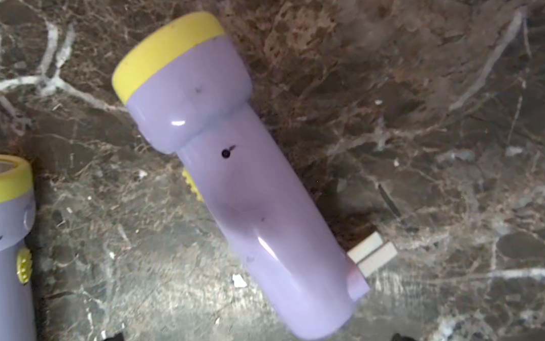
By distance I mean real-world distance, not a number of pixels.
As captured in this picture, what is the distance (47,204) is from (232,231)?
0.110 metres

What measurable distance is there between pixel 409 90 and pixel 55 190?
0.175m

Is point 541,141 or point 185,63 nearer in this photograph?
point 185,63

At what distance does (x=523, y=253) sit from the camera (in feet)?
0.506

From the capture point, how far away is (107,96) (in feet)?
0.514

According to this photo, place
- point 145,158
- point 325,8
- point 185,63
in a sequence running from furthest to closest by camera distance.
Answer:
point 145,158, point 325,8, point 185,63

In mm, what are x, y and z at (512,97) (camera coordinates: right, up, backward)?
(96, 28, -142)

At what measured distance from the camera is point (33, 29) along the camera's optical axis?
0.502 feet

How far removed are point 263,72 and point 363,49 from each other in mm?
43

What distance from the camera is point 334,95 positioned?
5.82 inches

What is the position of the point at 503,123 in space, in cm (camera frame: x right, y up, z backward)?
(9.4, 1.8, -14.4)

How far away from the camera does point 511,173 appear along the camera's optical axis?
0.486ft

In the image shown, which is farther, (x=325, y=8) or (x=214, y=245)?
(x=214, y=245)

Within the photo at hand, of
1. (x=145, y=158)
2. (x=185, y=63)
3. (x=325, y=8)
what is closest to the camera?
(x=185, y=63)

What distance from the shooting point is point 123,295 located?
17.7 centimetres

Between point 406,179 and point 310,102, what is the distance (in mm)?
52

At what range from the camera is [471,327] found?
16.3 cm

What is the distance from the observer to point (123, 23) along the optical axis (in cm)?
14.9

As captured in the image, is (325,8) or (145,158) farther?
(145,158)

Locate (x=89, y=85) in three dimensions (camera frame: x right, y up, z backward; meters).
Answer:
(-0.087, 0.038, -0.156)

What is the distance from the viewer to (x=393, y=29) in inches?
5.53

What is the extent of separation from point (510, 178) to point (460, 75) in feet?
0.150

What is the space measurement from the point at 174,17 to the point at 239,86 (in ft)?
0.183
